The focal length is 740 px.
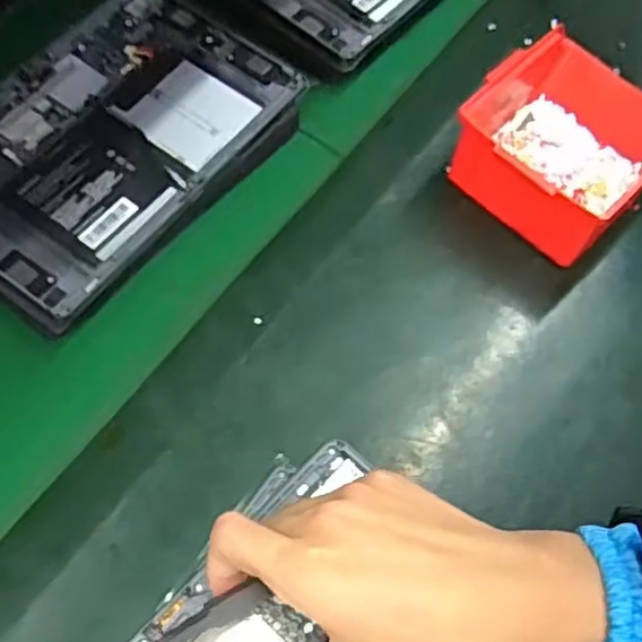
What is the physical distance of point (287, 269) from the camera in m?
0.507

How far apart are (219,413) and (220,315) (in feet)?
0.231

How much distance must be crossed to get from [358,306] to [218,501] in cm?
15.9

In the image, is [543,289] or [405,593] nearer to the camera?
[405,593]

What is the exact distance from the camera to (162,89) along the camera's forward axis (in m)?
0.565

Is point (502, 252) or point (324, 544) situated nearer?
point (324, 544)

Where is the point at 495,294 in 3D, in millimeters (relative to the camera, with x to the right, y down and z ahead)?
(119, -16, 504)

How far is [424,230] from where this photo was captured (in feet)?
1.721

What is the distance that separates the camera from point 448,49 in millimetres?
635

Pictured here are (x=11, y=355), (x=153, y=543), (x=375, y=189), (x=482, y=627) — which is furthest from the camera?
(x=375, y=189)

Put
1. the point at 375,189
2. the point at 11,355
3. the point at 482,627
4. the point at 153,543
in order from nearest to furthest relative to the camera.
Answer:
the point at 482,627 < the point at 153,543 < the point at 11,355 < the point at 375,189

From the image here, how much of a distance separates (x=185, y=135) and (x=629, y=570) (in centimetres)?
41.3

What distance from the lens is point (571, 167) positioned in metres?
0.560

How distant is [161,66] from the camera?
0.580 m

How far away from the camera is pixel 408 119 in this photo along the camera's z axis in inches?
23.13

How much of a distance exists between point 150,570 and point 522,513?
22.3cm

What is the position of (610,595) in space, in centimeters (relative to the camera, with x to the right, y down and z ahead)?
(11.1, 10.5, 27.0)

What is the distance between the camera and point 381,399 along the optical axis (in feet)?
1.513

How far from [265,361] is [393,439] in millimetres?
96

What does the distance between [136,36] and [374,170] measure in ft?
0.699

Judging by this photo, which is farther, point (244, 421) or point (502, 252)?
point (502, 252)

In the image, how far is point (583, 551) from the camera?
287 millimetres

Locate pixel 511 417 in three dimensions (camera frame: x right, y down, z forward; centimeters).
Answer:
(12.1, 6.3, 46.0)
